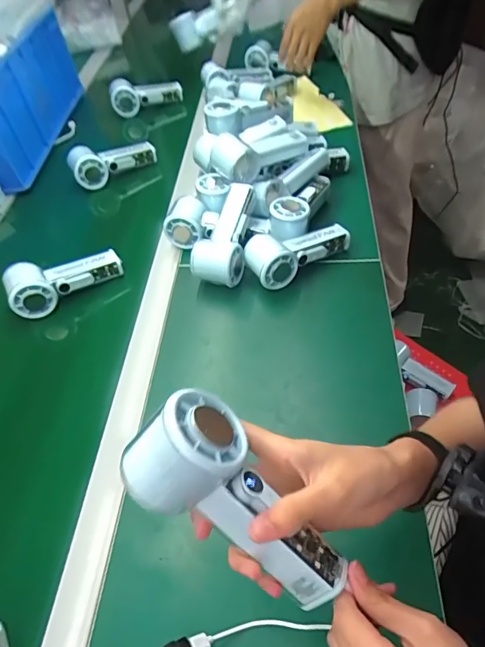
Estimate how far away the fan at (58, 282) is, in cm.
62.0
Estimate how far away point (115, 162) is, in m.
0.766
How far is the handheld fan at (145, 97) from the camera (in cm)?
96.9
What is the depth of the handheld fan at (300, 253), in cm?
60.1
